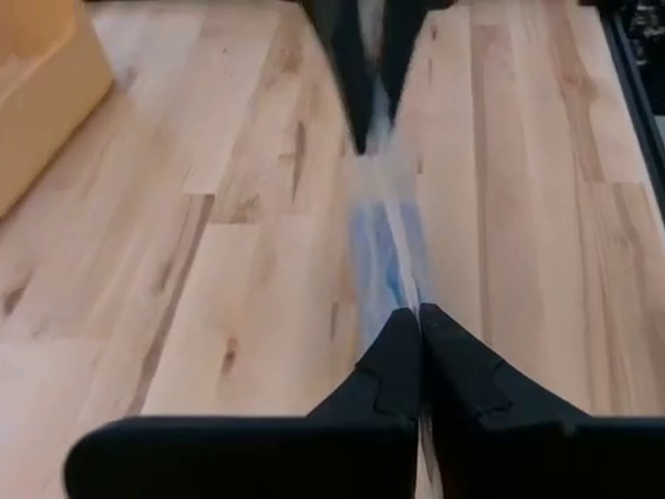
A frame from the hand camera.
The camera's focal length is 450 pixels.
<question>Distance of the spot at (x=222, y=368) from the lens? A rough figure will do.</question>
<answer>0.31 m.</answer>
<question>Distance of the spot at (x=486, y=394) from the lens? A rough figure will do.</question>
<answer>0.06 m.</answer>
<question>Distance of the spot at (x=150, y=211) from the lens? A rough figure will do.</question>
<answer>0.40 m.</answer>
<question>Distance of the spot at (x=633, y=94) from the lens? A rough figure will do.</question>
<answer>0.40 m.</answer>
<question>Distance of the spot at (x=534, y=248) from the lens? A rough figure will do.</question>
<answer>0.33 m.</answer>
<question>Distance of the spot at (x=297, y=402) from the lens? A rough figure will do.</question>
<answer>0.29 m.</answer>
